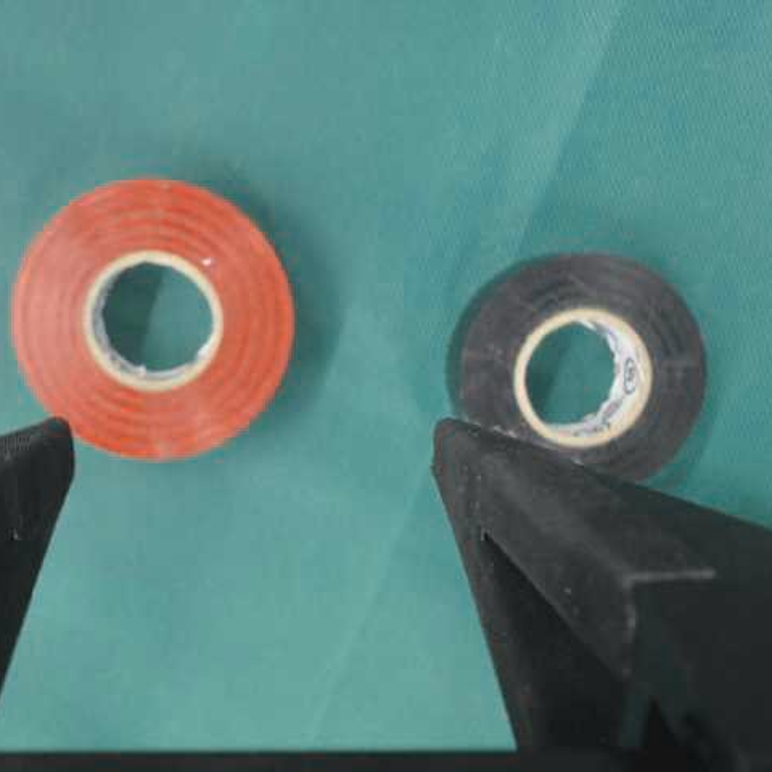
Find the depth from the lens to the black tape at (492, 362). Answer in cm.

About 27.2cm.

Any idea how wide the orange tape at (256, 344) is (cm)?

About 7.2cm.

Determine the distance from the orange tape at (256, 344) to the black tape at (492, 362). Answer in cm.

About 6.2cm.

